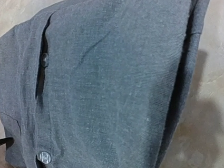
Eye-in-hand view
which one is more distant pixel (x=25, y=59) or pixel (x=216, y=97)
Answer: Pixel (x=25, y=59).
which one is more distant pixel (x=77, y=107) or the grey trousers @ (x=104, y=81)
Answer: Pixel (x=77, y=107).
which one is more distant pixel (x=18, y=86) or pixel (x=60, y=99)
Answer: Pixel (x=18, y=86).
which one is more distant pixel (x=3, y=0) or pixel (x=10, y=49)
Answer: Pixel (x=3, y=0).
